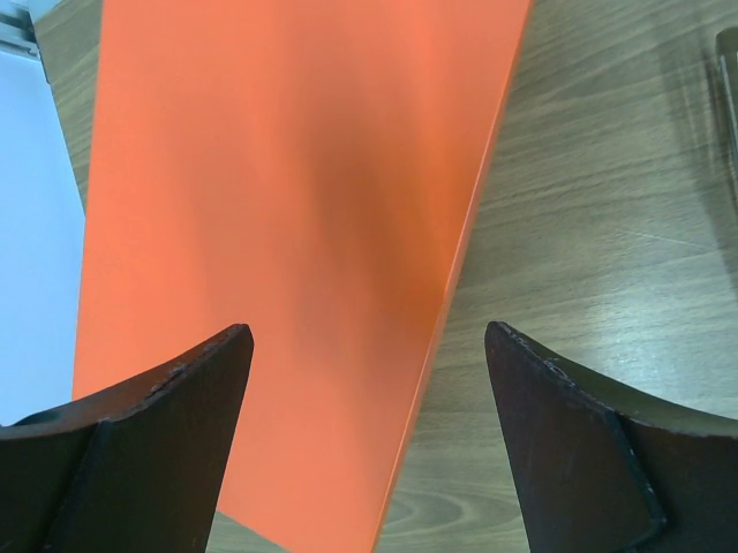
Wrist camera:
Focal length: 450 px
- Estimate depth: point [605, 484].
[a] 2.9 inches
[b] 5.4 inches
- [a] 2.9 inches
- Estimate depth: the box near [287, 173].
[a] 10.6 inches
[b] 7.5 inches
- [b] 7.5 inches
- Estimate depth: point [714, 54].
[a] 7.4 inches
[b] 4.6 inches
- [a] 7.4 inches
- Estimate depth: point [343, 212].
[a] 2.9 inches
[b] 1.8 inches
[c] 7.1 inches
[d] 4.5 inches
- [c] 7.1 inches
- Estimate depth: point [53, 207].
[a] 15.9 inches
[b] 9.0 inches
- [a] 15.9 inches
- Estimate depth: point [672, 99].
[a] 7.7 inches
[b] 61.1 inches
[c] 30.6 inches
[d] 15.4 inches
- [a] 7.7 inches
